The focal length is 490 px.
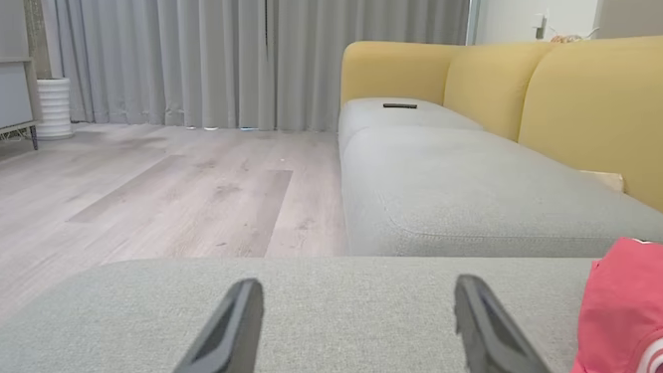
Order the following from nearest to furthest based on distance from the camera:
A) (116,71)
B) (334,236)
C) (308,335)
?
(308,335), (334,236), (116,71)

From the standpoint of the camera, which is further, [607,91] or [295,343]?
[607,91]

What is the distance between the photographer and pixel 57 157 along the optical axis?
9.170ft

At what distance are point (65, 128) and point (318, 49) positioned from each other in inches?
74.14

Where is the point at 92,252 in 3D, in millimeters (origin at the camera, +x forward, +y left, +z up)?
(1497, 729, -202)

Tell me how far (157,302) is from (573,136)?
4.214 feet

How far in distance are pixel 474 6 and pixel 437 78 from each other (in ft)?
3.370

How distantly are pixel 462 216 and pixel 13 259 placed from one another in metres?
1.325

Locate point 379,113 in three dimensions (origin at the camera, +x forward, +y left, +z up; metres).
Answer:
(2.075, -0.204, 0.299)

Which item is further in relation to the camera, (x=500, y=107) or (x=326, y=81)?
(x=326, y=81)

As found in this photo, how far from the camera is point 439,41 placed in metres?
3.912

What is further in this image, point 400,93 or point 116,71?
point 116,71

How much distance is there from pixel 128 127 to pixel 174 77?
0.529m

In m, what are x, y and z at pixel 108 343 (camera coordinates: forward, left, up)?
(0.372, 0.174, -0.122)

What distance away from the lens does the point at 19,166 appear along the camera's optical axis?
99.48 inches

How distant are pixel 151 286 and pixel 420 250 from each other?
428 mm

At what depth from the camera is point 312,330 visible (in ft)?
1.248

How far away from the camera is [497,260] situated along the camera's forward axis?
21.55 inches

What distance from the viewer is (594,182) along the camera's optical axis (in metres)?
1.051

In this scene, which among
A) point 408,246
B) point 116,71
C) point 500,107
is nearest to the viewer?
point 408,246

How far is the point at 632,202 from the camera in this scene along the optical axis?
0.920 metres

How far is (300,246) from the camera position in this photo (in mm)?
1599

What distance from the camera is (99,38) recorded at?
12.765ft
